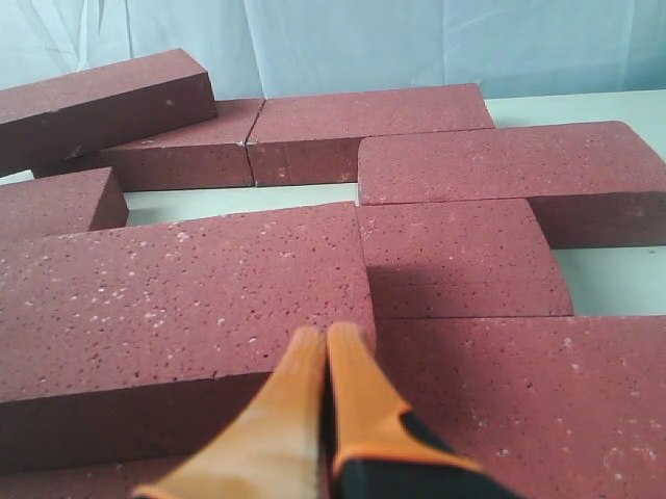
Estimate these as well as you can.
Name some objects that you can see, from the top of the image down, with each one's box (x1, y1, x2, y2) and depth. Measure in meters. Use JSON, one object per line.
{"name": "red brick", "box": [0, 50, 216, 175], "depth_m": 0.484}
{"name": "red brick", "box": [248, 84, 493, 186], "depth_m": 0.496}
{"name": "red brick", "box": [33, 99, 263, 191], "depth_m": 0.508}
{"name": "red brick", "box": [359, 122, 666, 247], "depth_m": 0.385}
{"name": "red brick", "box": [0, 168, 128, 241], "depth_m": 0.438}
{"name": "red brick", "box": [358, 200, 573, 318], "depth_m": 0.329}
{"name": "red brick", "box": [0, 203, 374, 473], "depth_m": 0.229}
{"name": "red brick", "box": [378, 316, 666, 499], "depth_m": 0.239}

